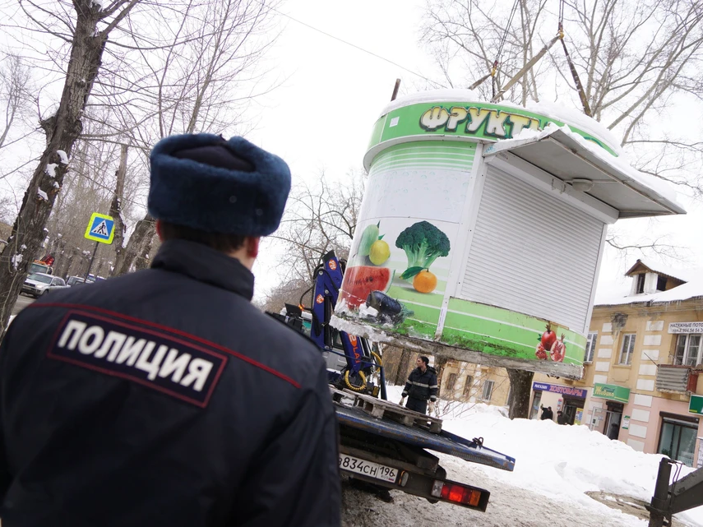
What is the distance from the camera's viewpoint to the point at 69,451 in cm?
119

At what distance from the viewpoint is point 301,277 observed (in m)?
32.0

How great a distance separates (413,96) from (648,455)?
10.6m

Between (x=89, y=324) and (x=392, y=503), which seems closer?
(x=89, y=324)

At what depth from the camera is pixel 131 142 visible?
38.3ft

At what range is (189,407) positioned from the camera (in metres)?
1.19

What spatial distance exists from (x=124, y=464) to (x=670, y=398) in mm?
27078

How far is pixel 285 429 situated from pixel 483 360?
6.27 metres

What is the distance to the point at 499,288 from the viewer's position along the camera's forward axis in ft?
24.0

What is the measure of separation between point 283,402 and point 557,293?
7176 mm

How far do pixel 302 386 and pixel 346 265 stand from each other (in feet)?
24.4

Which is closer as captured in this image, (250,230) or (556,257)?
(250,230)

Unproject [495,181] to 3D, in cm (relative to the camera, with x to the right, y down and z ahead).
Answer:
(188, -107, 730)

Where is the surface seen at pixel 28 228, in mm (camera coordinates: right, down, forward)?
(-5243, -561, 9192)

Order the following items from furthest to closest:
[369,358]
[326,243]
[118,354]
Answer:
[326,243]
[369,358]
[118,354]

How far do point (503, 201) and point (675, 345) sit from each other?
22015mm

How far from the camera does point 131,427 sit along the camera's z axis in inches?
46.2

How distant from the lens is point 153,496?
45.1 inches

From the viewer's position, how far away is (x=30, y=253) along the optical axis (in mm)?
9341

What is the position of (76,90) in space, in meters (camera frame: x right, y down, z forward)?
(-4.35, -2.74, 8.95)

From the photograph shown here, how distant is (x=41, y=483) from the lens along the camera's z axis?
1.19 m

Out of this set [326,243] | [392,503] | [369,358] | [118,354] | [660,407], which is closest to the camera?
[118,354]

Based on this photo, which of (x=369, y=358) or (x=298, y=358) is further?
(x=369, y=358)
